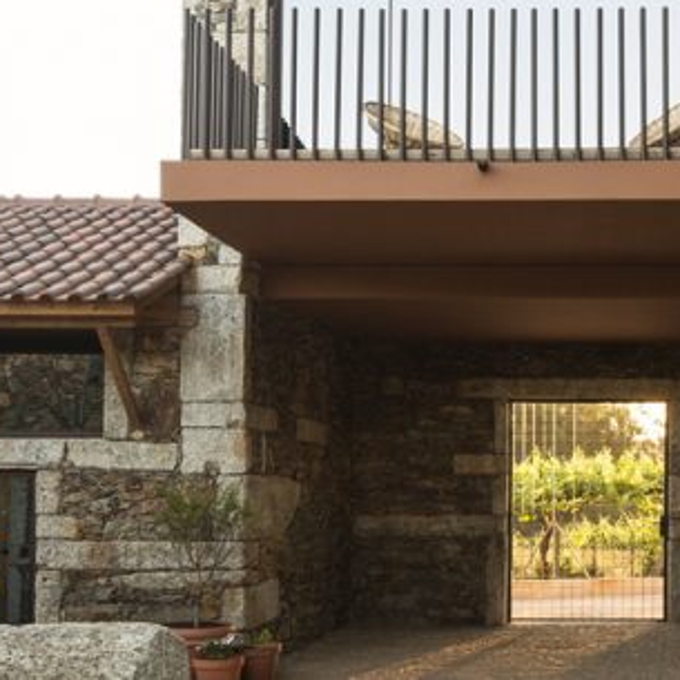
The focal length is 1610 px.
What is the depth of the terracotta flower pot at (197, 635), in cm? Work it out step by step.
Endpoints: (172, 633), (234, 629)
True span ≈ 33.6 cm
Span in pixels = √((234 − 172)² + (633 − 629)²) = 62 px
Distance from the camera = focal length × true span / span in pixels = 1610 × 33.6 / 62 = 872.5 cm
